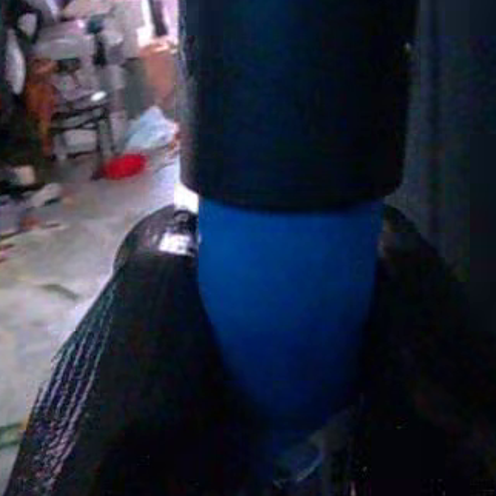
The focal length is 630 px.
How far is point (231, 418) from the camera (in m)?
0.071
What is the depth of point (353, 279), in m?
0.065
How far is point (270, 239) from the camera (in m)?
0.062
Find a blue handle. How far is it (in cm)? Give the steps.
Position in the image: (288, 302)
Opposite edges: (213, 327), (363, 328)
Size in the image = √((363 − 213)² + (328 − 327)²) = 150 px
True size ≈ 1.6 cm
Distance from the camera = focal length × true size / size in the image = 630 × 1.6 / 150 = 6.7 cm
